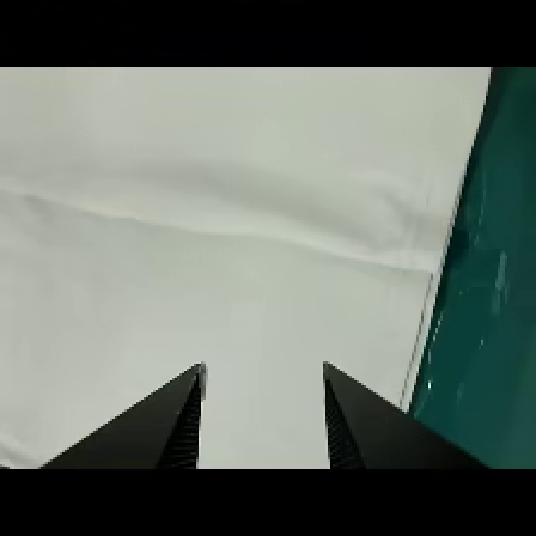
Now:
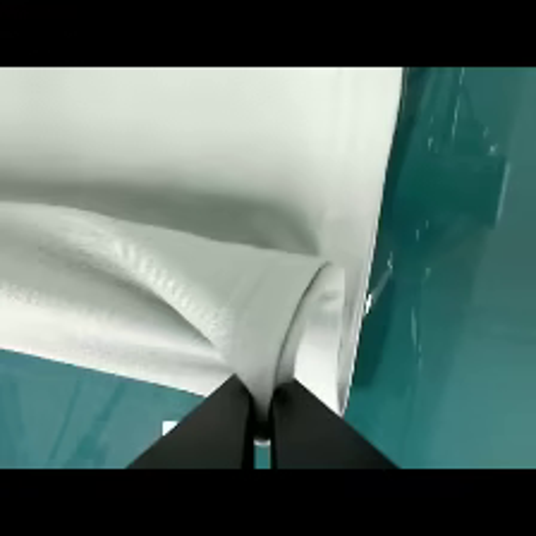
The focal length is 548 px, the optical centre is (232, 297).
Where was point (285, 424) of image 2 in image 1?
on the gripper
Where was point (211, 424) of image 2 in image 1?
on the gripper
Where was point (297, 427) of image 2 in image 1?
on the gripper
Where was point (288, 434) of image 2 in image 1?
on the gripper
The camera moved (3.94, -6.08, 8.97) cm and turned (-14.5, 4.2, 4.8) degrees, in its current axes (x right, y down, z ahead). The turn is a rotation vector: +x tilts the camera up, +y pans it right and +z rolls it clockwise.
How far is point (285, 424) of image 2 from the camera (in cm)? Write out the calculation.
Match in image 1: it moves with the camera, so can't triangulate
Estimated depth ≈ 12.8 cm
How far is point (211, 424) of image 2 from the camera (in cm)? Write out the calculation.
Match in image 1: it moves with the camera, so can't triangulate
Estimated depth ≈ 12.2 cm
